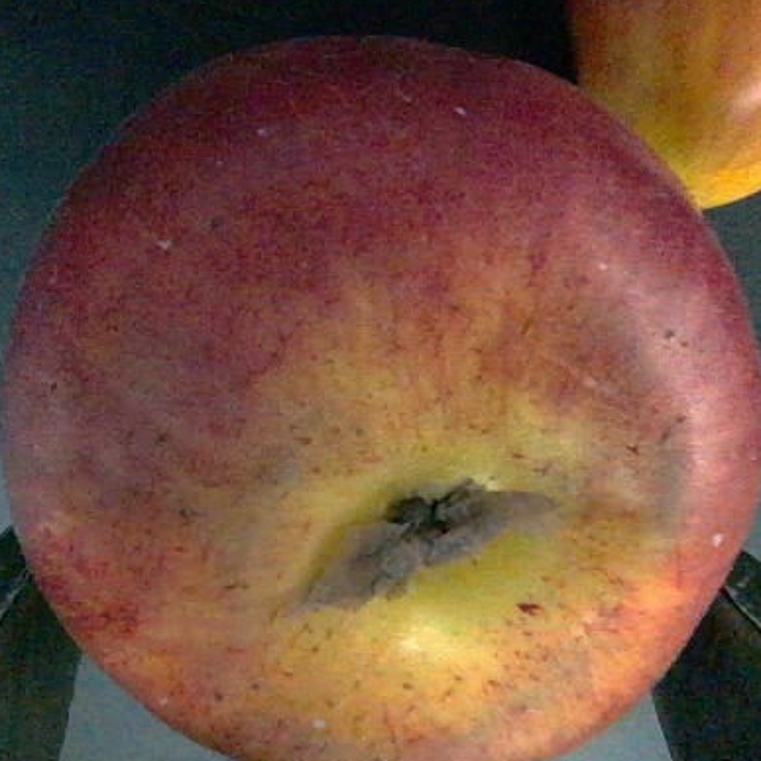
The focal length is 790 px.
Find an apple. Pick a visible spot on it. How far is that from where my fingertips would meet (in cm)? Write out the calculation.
Where the fingertips would meet: at (354, 504), depth: about 10.0 cm
Apple: at (386, 408), depth: about 5.9 cm
Ahead = object depth - fingertip depth = 5.9 - 10.0 = -4.1 cm
Right of the fingertips: about -0.1 cm
Down from the fingertips: about -1.7 cm
Total distance = sqrt(ahead^2 + right^2 + down^2) = sqrt((-4.1)^2 + (-0.1)^2 + (-1.7)^2) = 4.4 cm
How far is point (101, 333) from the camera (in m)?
0.061
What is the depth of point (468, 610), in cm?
6.3
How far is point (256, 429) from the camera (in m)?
0.058
